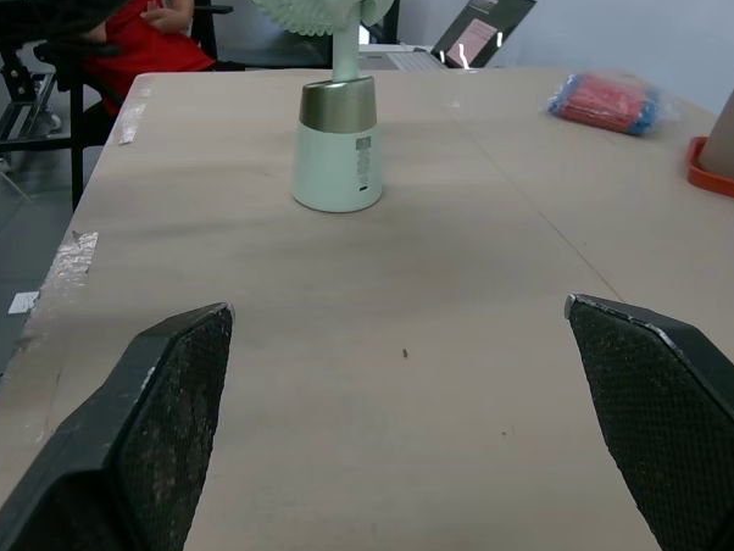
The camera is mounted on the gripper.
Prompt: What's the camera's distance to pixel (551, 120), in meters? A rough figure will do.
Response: about 0.60 m

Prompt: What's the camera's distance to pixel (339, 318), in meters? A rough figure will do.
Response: about 0.30 m

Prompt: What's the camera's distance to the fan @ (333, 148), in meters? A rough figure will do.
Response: about 0.37 m

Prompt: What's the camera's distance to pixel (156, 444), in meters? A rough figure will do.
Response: about 0.06 m

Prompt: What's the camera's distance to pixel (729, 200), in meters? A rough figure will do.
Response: about 0.46 m

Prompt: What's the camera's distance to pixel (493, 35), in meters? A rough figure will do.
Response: about 1.04 m

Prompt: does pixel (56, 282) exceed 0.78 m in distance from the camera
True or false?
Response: false

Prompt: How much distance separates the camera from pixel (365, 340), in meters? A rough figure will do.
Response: about 0.29 m

